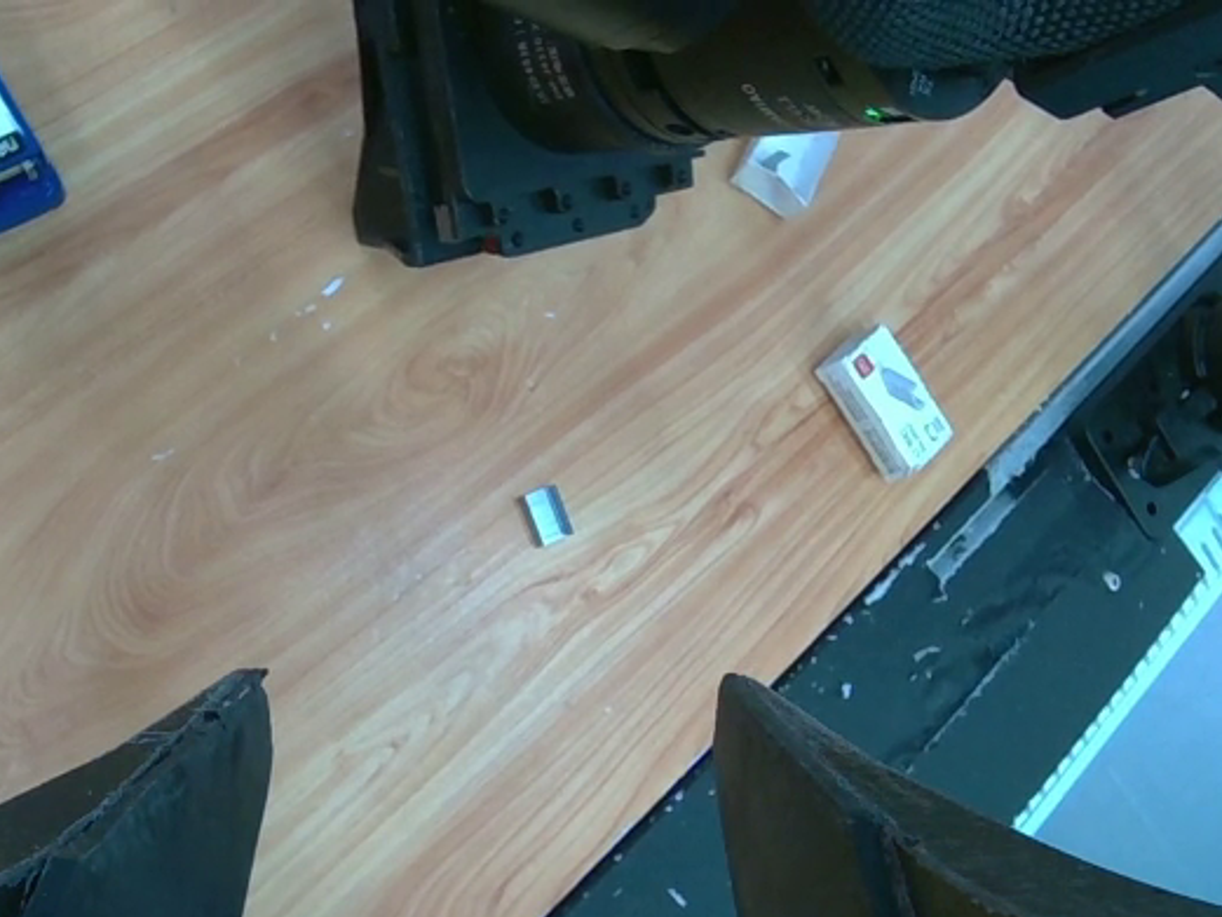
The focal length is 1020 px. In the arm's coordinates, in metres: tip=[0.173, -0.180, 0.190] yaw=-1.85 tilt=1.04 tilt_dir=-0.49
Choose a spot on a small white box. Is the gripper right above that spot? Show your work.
Small white box: pixel (871, 376)
Where the gripper would land: (297, 685)
Error right in the image ≈ 0.214 m
Error up in the image ≈ 0.120 m
Image right, in the arm's axes = (cos(yaw), sin(yaw)) = (cos(-1.85), sin(-1.85)) = (-0.276, -0.961)
Image up, in the arm's axes = (-sin(yaw), cos(yaw)) = (0.961, -0.276)
Move = error right * image right + error up * image up = 0.214 * (-0.276, -0.961) + 0.120 * (0.961, -0.276) = (0.056, -0.239) m
Goal = tip + move = (0.173, -0.180) + (0.056, -0.239) = (0.229, -0.419) m
Length of the move = sqrt(0.056^2 + (-0.239)^2) = 0.245 m
Lined up (within 0.02 m)? 0.245 >= 0.02, so no
